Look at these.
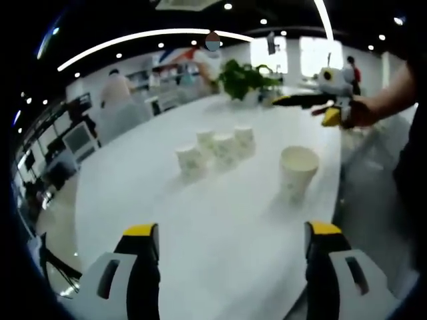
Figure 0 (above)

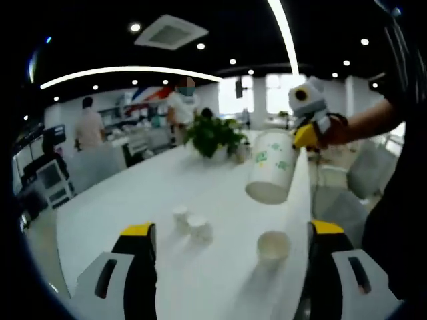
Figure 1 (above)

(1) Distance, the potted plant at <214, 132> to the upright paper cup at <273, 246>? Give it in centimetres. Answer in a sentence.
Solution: My estimate is 65.9 cm.
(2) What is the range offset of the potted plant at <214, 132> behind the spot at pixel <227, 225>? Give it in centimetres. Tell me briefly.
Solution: 35.7 cm behind.
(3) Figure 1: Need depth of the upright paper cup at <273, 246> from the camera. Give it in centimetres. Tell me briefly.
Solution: Looks like 23.4 cm.
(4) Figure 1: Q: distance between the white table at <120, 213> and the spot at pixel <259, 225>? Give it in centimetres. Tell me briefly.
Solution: Somewhere around 55.2 cm.
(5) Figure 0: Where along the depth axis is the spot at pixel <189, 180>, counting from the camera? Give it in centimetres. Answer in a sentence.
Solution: The spot at pixel <189, 180> sits about 35.4 cm away.
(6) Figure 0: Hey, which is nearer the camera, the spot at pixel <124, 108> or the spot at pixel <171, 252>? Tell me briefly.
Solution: Should be the spot at pixel <171, 252>.
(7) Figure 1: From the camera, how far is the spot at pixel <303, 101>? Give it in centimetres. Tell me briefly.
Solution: 22.8 cm.
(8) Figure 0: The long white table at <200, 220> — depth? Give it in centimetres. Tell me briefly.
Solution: Looks like 25.7 cm.
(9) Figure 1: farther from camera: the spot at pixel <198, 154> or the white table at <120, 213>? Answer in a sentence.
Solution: It's the spot at pixel <198, 154>.
